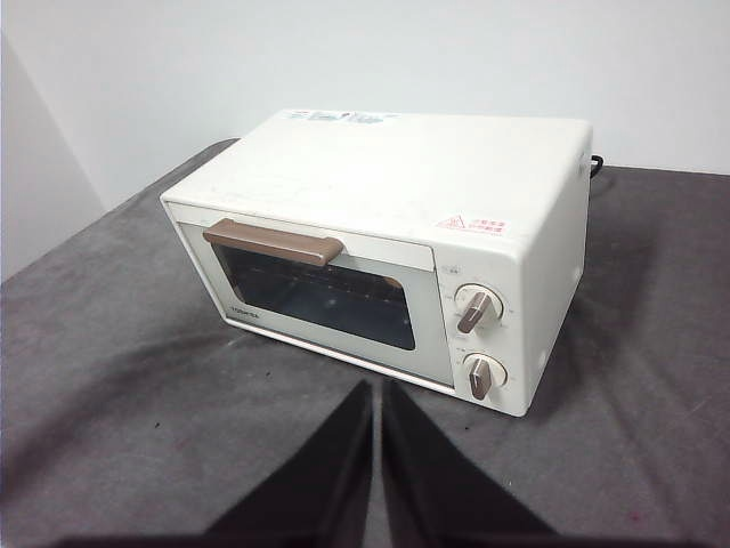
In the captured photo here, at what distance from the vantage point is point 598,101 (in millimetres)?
724

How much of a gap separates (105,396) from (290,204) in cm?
34.3

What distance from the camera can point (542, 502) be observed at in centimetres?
41.2

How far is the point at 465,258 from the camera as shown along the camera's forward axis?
36.1cm

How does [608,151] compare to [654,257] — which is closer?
[654,257]

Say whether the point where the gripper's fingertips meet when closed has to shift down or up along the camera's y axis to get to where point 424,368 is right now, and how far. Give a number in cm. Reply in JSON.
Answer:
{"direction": "down", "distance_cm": 5.9}

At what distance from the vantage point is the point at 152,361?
0.626 metres

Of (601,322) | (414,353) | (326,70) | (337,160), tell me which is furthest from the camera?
(326,70)

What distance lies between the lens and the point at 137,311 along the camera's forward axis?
28.07 inches

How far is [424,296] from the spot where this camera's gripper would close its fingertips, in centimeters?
28.9

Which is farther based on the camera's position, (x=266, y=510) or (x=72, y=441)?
(x=72, y=441)

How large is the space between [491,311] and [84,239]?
797 millimetres

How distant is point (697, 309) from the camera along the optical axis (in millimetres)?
534

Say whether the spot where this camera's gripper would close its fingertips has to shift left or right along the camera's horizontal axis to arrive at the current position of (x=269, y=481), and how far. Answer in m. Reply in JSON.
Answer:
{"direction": "left", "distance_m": 0.017}

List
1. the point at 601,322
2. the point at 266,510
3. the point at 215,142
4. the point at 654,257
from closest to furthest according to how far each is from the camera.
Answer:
the point at 266,510, the point at 601,322, the point at 654,257, the point at 215,142

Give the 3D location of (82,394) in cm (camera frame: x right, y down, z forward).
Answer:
(-34.0, 14.2, 60.3)

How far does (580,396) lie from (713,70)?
460mm

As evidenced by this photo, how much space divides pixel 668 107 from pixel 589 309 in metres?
0.330

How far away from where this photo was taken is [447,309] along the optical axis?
15.87 inches

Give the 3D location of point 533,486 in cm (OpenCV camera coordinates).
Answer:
(13.0, 17.6, 42.3)

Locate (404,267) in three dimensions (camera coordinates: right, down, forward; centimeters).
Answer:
(2.3, -0.4, 40.1)

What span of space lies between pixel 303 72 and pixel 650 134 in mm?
569

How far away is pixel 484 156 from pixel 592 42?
36.1 cm

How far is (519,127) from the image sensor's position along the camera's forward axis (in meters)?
0.480

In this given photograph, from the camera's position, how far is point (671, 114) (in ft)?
2.271

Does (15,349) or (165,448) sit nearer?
(165,448)

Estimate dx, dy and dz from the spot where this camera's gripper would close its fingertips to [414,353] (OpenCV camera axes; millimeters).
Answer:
(36, 44, 347)
